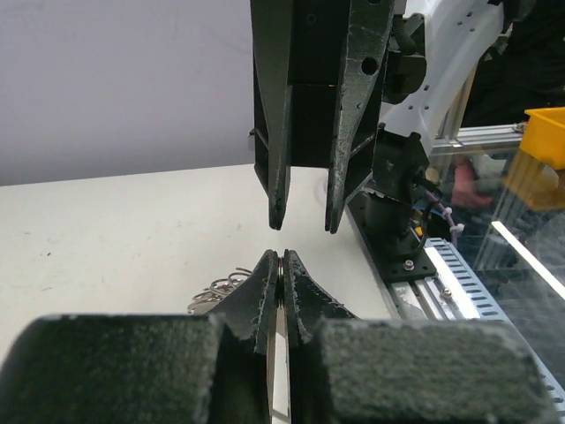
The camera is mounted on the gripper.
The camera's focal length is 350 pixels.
(1) Find the depth of the spot at pixel (287,132).
[a] 0.102 metres
[b] 0.163 metres
Solution: b
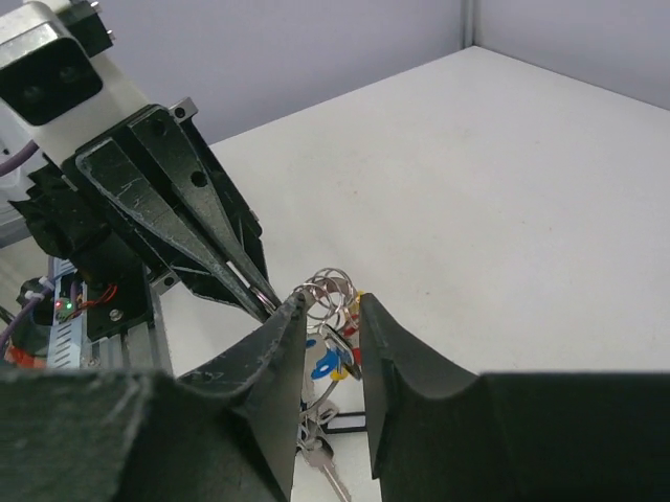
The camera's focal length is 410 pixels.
(2) Find the depth of the spot at pixel (91,342).
[a] 2.026 metres
[b] 0.437 metres
[c] 0.941 metres
[d] 0.203 metres
Solution: b
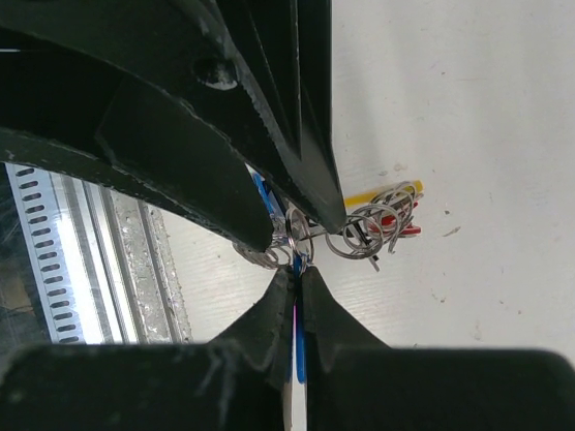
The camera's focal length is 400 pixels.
(3) Find the depth of the spot at pixel (509,246).
[a] 0.488 metres
[b] 0.316 metres
Solution: b
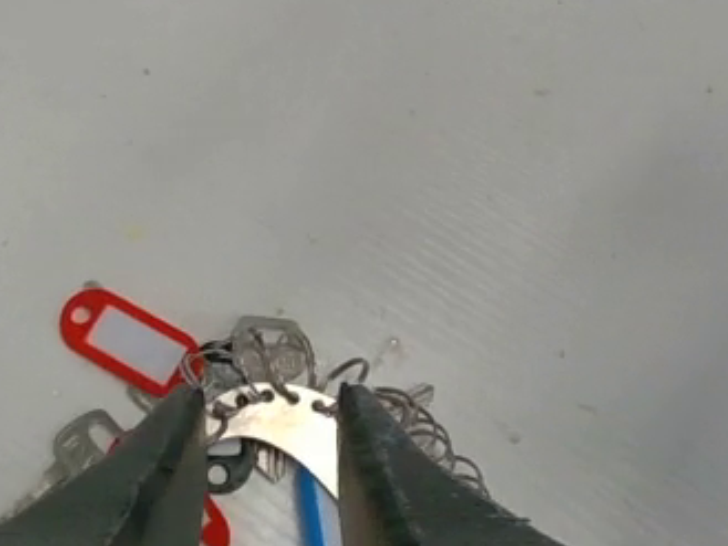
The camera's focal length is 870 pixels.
(4) Find the depth of the spot at pixel (618,54).
[a] 0.367 metres
[b] 0.576 metres
Solution: a
